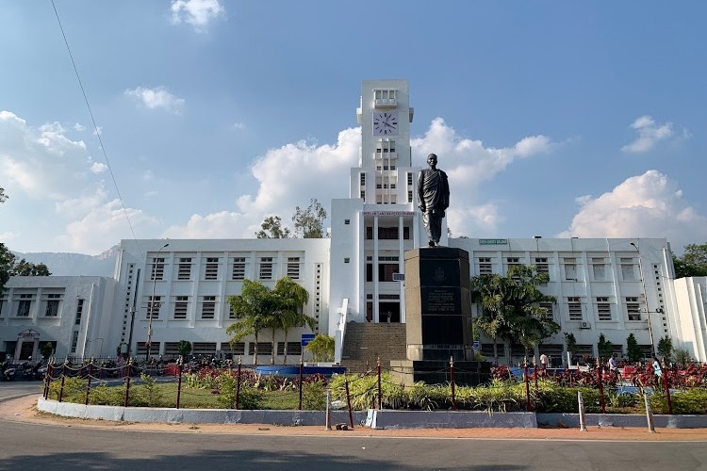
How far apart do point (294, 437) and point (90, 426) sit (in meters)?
4.88

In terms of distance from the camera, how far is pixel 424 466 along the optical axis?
650 centimetres

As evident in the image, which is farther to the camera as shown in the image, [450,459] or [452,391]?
[452,391]

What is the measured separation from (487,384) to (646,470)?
503cm

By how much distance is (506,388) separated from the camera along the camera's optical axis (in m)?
10.4

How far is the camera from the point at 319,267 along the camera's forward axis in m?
36.9

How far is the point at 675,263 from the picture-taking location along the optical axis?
141 ft

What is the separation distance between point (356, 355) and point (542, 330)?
1311cm

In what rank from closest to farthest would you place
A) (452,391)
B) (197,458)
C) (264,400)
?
(197,458) < (452,391) < (264,400)

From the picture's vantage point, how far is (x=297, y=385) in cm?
1620

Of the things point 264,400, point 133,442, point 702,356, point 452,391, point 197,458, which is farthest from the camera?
point 702,356

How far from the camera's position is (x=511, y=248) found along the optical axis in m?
37.1

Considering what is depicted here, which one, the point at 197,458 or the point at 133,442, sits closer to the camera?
the point at 197,458

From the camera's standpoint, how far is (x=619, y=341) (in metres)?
35.0

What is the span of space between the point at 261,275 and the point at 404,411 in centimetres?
2900

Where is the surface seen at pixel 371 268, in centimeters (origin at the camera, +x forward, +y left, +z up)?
(3538, -134, -244)

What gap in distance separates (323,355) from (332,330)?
442 centimetres

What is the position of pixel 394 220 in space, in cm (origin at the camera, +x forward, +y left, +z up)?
(3641, -308, 110)

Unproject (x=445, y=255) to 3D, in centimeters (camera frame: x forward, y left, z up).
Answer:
(1212, -230, -51)

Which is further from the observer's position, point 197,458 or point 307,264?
point 307,264

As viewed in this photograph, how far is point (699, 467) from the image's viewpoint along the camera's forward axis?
6406 millimetres

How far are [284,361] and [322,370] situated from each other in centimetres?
1469

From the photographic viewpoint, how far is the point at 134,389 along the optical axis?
12.8 meters
